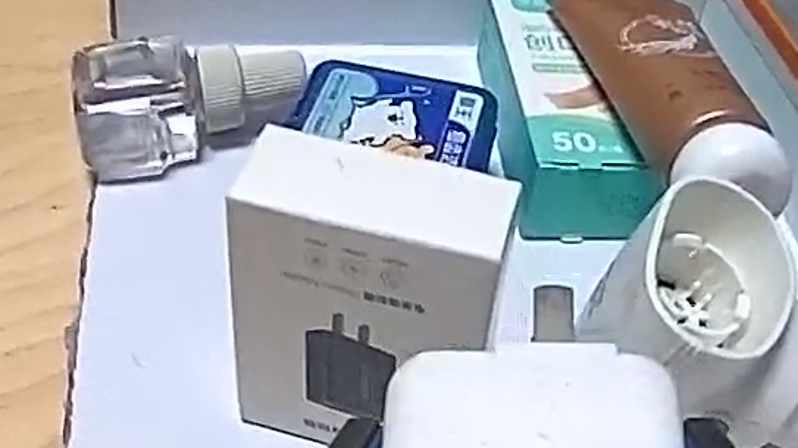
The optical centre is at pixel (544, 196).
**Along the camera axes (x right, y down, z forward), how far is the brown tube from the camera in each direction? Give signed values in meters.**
(0.034, -0.036, 0.315)

